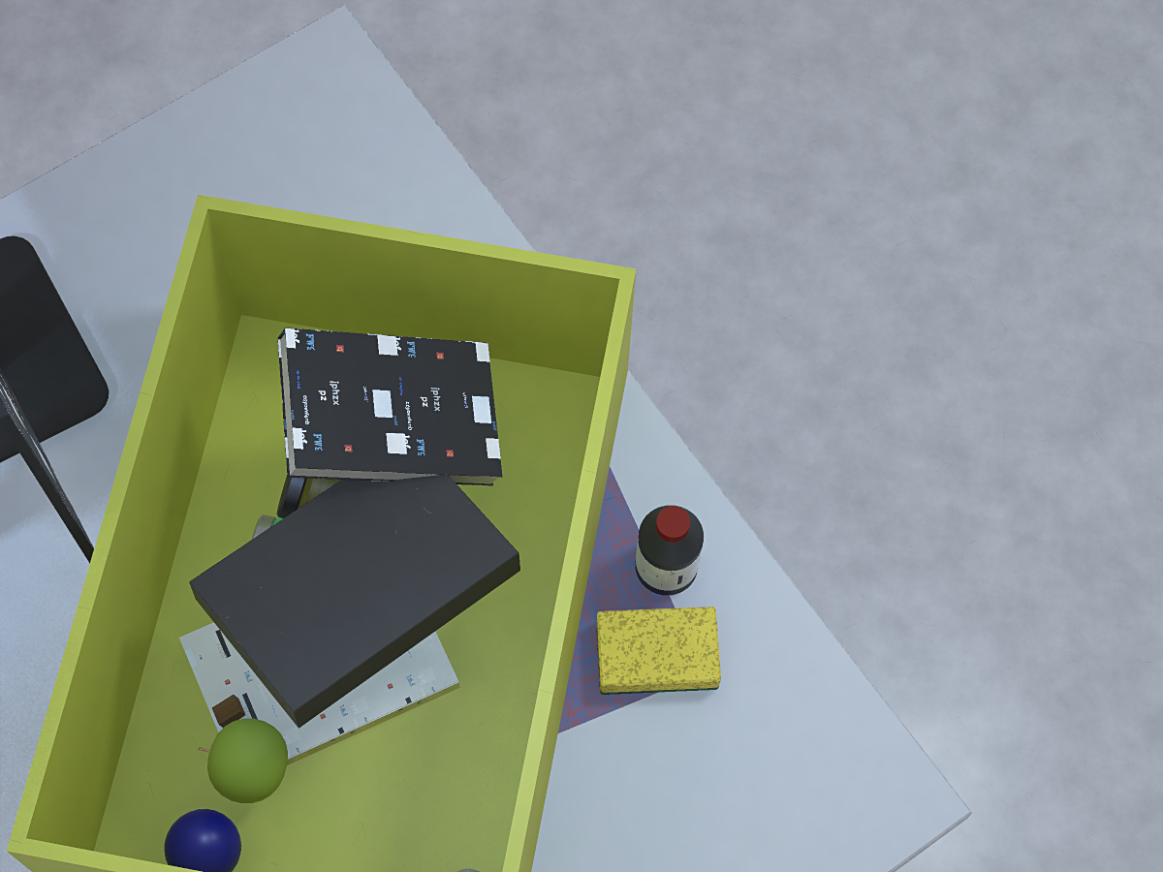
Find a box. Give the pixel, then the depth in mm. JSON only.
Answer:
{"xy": [353, 584], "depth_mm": 1756}

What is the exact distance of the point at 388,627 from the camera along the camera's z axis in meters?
1.73

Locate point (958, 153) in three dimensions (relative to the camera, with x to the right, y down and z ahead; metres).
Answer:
(0.536, -0.401, 2.935)

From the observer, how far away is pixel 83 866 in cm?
163.0

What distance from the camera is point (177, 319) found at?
1.81 m

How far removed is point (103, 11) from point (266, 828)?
1563 mm

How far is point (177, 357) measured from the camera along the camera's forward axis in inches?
72.34

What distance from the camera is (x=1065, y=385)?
110.18 inches

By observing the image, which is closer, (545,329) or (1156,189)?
(545,329)

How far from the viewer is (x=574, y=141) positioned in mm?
2934

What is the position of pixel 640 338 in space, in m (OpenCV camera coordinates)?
(0.080, -0.133, 2.817)

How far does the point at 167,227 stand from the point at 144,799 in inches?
23.08

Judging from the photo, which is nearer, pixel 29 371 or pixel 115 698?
pixel 115 698

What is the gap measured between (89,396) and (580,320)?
489 millimetres

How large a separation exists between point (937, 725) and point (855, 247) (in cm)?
68.4

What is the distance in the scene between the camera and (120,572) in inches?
69.81

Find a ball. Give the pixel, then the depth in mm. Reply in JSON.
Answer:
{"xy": [204, 842], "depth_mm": 1784}

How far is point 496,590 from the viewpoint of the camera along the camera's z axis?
1944 millimetres

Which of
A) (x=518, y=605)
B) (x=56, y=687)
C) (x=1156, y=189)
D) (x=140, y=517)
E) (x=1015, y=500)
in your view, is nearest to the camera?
(x=56, y=687)
